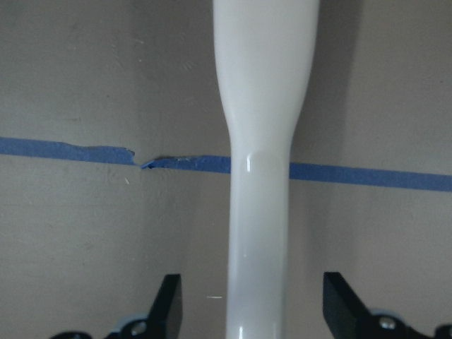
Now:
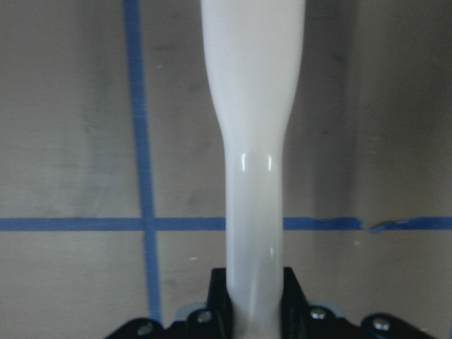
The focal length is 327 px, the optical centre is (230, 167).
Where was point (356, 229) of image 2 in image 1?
[126, 164]
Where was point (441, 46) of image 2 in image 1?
out of view
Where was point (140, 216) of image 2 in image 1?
out of view
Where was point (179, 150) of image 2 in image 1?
out of view
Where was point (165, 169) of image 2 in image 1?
out of view
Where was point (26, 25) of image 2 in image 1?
out of view
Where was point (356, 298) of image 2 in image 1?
[134, 251]
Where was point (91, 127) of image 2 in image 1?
out of view
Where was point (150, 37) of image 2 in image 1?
out of view
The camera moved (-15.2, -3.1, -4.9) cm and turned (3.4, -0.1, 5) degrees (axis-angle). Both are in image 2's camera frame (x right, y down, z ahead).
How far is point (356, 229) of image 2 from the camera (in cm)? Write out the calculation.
Same point in image 1: (126, 164)
Lens distortion: small
With the camera's turn undone = (126, 164) rotated by (-3.4, 0.1, -5) degrees = (127, 192)
Shift in x = 127 - 356 = -229 px
Pixels from centre = 127 - 230 = -103 px
Depth = (focal length * move right - pixels from centre * move ahead) / shift = (327 * (-15.2) - (-103) * (-4.9)) / (-229) = (-4970.4 - 504.7) / (-229) = -5475.1 / (-229) = 23.9 cm
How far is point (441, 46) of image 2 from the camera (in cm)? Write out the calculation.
Same point in image 1: out of view, so can't triangulate
Depth ≈ 21.0 cm
